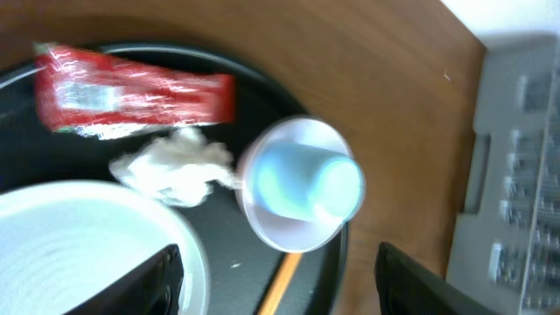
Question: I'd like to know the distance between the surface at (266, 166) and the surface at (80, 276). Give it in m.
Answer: approx. 0.162 m

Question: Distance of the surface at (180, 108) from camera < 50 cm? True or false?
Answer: true

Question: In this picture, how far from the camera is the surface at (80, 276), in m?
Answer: approx. 0.207 m

